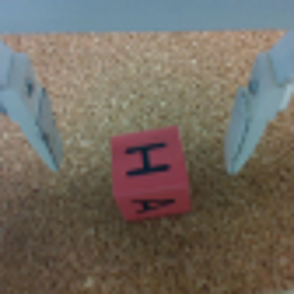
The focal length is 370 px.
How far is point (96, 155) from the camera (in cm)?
21.6
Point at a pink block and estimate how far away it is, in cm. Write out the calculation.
Position in the image: (152, 180)
Edges: (114, 179), (184, 168)
Apparent size = sqrt((184 - 114)^2 + (179 - 168)^2) = 71 px
Real size ≈ 3.2 cm
Distance = focal length * real size / apparent size = 370 * 3.2 / 71 = 16.7 cm
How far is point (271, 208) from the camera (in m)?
0.190
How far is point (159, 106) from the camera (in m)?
0.230
